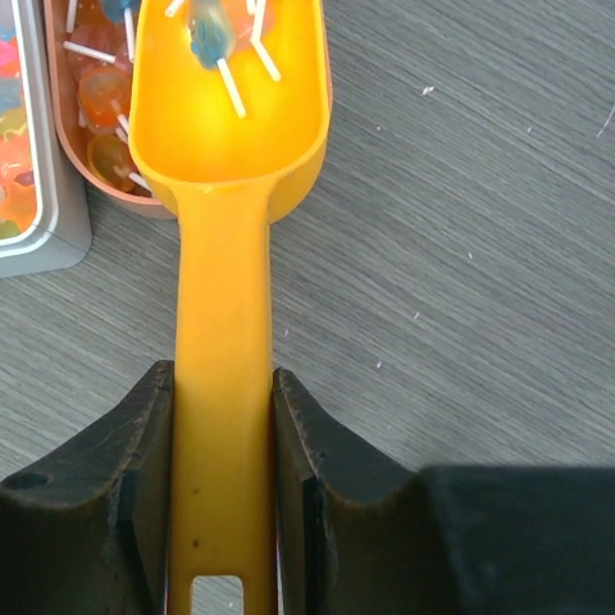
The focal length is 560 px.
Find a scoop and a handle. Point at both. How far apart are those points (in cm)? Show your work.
Scoop: pixel (228, 165), depth: about 18.2 cm
Handle: pixel (221, 461), depth: about 11.5 cm
Difference in the image plane: about 7.9 cm
Depth difference = 18.2 - 11.5 = 6.7 cm
Straight-line distance = sqrt(difference in the image plane^2 + depth difference^2) = sqrt(7.9^2 + 6.7^2) = 10.4 cm
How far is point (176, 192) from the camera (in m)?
0.149
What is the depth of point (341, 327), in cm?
24.3
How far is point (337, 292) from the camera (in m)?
0.243
